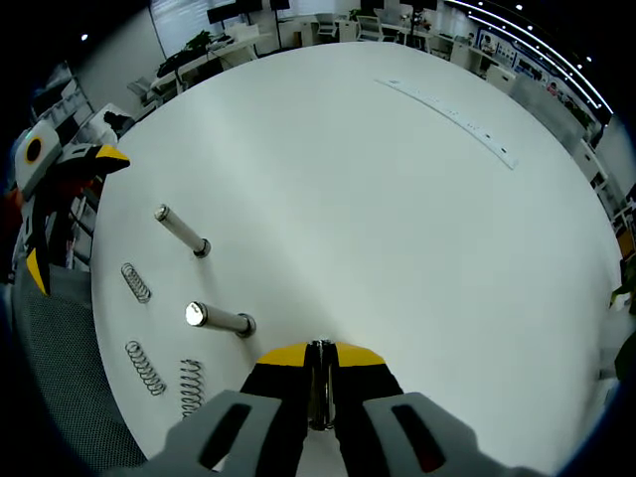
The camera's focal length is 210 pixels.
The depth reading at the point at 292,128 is 0.223 metres.
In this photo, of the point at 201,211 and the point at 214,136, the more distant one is the point at 214,136.
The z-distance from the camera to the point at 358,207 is 0.167 metres.
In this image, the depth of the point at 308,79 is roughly 0.304 metres.
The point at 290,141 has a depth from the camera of 0.211 metres.
